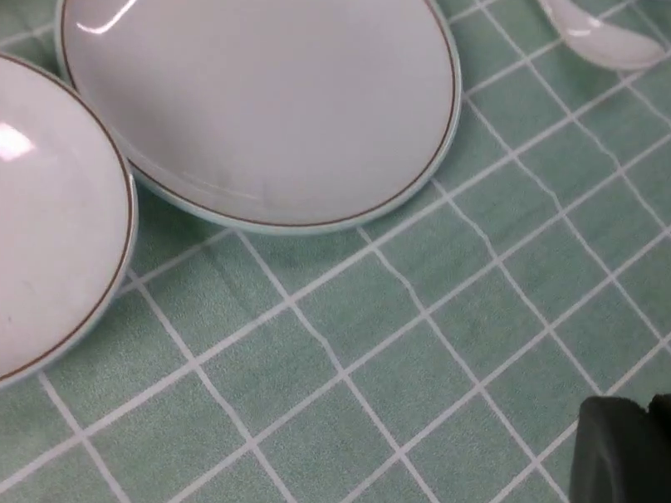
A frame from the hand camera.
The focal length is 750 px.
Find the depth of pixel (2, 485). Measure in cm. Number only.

25.3

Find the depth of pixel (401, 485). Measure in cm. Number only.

29.3

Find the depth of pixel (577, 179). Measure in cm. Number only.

37.7

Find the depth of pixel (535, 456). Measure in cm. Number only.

31.4

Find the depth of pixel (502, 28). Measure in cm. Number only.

40.3

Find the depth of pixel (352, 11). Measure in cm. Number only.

36.6

